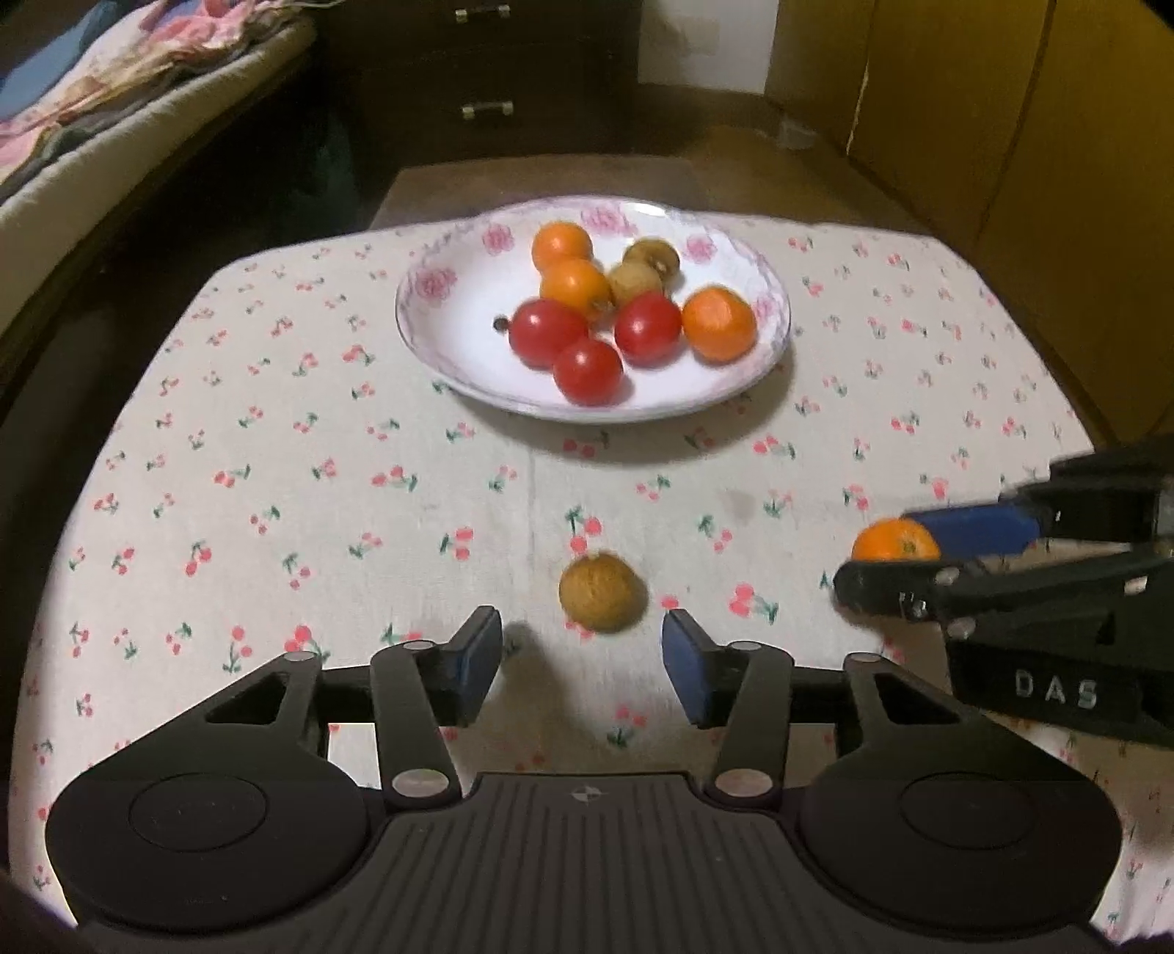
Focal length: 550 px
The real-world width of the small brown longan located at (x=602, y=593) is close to 2.7 cm.
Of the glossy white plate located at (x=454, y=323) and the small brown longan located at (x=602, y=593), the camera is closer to the small brown longan.
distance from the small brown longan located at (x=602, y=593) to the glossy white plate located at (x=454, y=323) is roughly 15.7 cm
